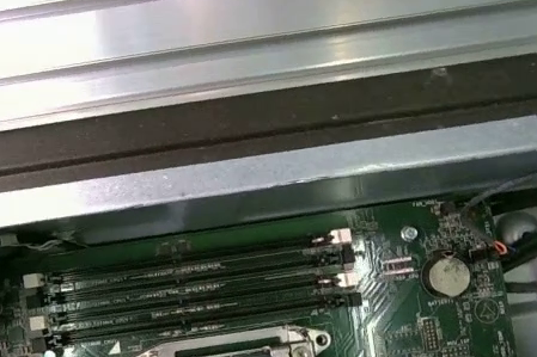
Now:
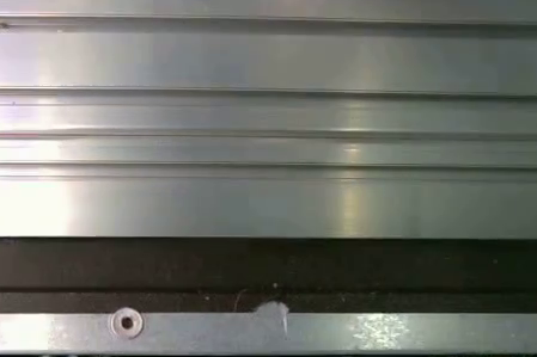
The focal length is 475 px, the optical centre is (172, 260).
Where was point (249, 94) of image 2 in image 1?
[133, 61]
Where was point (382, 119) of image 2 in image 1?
[263, 63]
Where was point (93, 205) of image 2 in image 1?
hidden
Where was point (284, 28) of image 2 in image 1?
out of view
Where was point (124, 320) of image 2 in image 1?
out of view
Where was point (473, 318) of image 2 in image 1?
[134, 177]
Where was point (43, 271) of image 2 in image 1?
moved
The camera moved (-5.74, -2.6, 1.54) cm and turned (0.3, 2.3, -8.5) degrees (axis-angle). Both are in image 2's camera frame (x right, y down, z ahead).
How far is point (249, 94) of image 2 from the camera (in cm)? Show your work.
Same point in image 1: (133, 61)
Lens distortion: small
With the camera's turn undone = (133, 61) rotated by (-0.3, -2.3, 8.5) degrees = (144, 58)
Parallax in x = 144 − 249 = -105 px
Pixels from centre = 144 − 172 = -28 px
Depth = (focal length × move right − pixels from centre × move ahead) ÷ parallax = (475 × (-5.74) − (-28) × 1.54) ÷ (-105) = (-2726.5 − (-43.12)) ÷ (-105) = -2683.38 ÷ (-105) = 25.6 cm
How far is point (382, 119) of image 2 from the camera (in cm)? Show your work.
Same point in image 1: (263, 63)
Lens distortion: small
With the camera's turn undone = (263, 63) rotated by (-0.3, -2.3, 8.5) degrees = (271, 82)
Parallax in x = 271 − 382 = -111 px
Pixels from centre = 271 − 172 = 99 px
Depth = (focal length × move right − pixels from centre × move ahead) ÷ parallax = (475 × (-5.74) − 99 × 1.54) ÷ (-111) = (-2726.5 − 152.46) ÷ (-111) = -2878.96 ÷ (-111) = 25.9 cm
